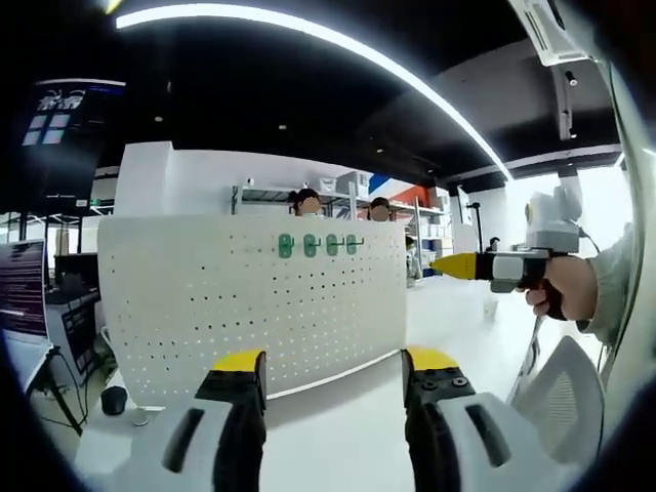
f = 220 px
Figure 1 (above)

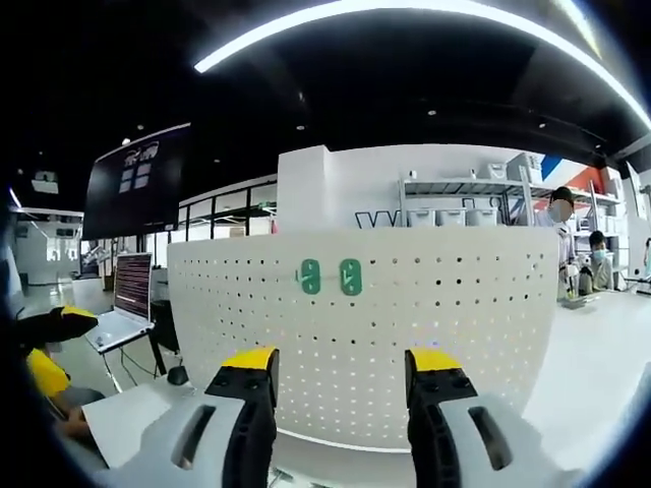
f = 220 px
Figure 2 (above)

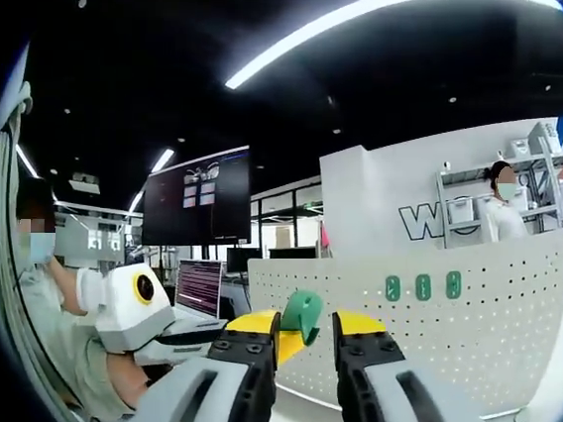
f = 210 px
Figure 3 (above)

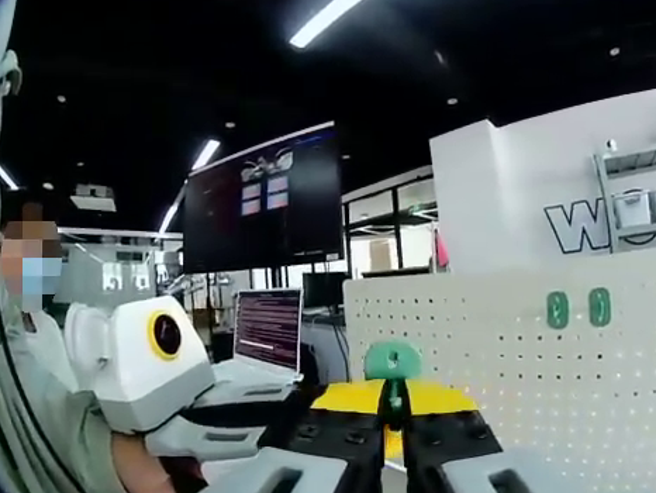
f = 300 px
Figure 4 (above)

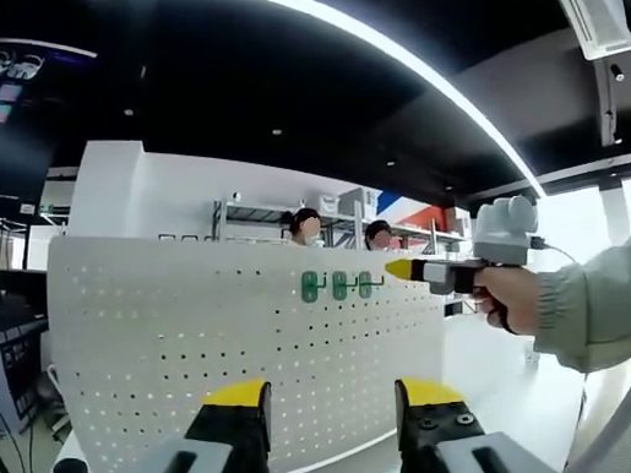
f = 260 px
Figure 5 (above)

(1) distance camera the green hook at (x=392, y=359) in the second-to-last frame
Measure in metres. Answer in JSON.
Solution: {"result_m": 0.12}
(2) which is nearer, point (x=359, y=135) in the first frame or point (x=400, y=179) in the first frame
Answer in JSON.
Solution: {"result": "point (x=359, y=135) in the first frame"}
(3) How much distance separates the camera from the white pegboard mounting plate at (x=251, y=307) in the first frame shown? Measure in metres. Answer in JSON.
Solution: {"result_m": 0.36}
